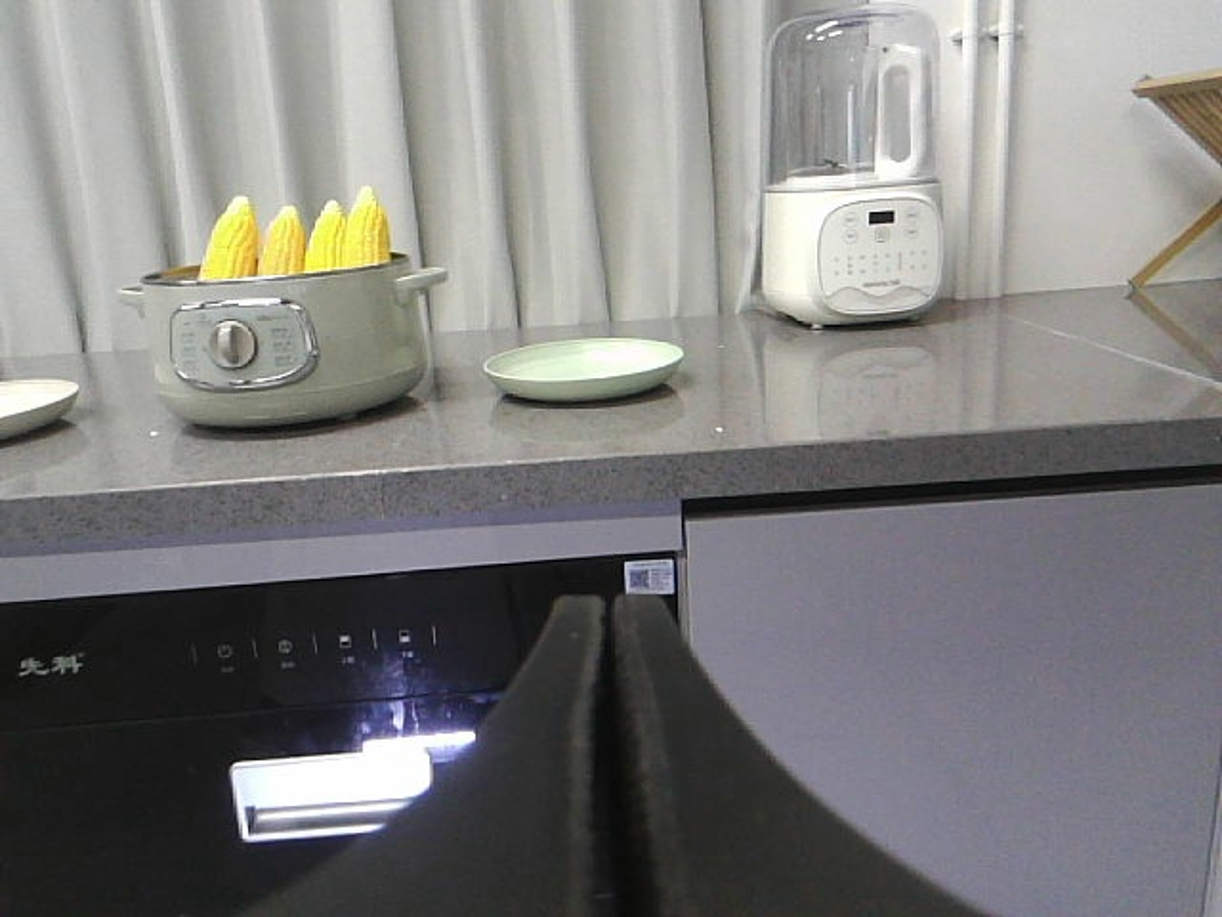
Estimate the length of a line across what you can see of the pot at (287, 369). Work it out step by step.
Physical size ≈ 12.4 cm
Edge pixels: (282, 276), (290, 423)
Size in pixels = √((290 - 282)² + (423 - 276)²) = 147 px
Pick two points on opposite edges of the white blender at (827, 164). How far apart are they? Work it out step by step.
Physical size ≈ 21.6 cm
Edge pixels: (766, 164), (934, 164)
Size in pixels = 934 - 766 = 168 px
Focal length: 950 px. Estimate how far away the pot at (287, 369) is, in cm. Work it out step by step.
Depth = focal length × physical size / size in pixels = 950 × 12.4 / 147 = 80.1 cm
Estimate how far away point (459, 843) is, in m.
0.067
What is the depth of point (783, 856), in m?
0.067
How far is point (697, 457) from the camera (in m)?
0.719
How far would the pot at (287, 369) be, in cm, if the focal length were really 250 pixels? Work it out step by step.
Depth = focal length × physical size / size in pixels = 250 × 12.4 / 147 = 21.1 cm
